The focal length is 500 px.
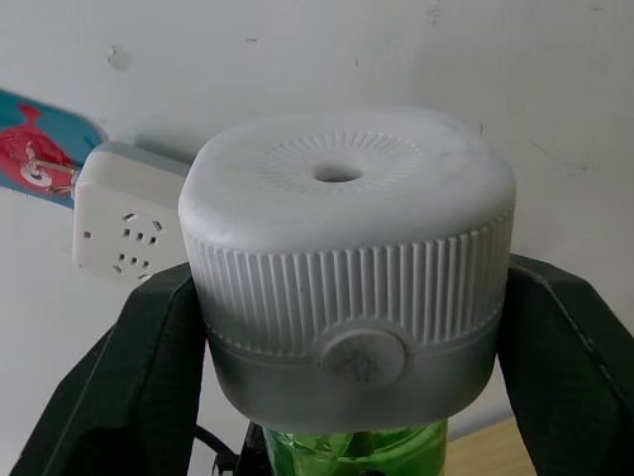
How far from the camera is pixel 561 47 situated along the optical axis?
0.169 meters

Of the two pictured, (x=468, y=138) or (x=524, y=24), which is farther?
(x=524, y=24)

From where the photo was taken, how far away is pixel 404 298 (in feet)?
0.241

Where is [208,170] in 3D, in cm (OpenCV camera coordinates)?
(-2.0, -1.3, 9.1)

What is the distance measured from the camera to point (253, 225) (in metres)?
0.072

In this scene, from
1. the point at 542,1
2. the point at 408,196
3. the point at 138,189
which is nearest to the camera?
the point at 408,196

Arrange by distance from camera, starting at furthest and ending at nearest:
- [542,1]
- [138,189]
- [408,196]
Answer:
1. [138,189]
2. [542,1]
3. [408,196]

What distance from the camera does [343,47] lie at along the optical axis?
0.177 meters

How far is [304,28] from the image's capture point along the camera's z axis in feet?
0.568

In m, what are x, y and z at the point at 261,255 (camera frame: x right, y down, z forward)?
(-0.008, 0.002, 0.071)

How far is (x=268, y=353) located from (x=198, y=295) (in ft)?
0.059

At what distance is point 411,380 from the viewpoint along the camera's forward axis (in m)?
0.082

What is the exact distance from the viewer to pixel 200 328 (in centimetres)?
9.0

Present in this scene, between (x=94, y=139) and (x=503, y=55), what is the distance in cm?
18.2

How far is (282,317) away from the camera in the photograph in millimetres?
75

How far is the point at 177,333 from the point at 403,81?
142mm

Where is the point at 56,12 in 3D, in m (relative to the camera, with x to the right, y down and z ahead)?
(-0.098, -0.085, 0.177)

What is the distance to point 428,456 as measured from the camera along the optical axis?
0.100 m

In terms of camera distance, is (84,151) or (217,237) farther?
(84,151)

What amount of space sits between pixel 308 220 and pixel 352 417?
0.037 metres

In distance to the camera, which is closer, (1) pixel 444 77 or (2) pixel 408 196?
(2) pixel 408 196

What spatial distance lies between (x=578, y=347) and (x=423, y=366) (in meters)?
0.023

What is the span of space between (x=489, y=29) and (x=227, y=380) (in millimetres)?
145
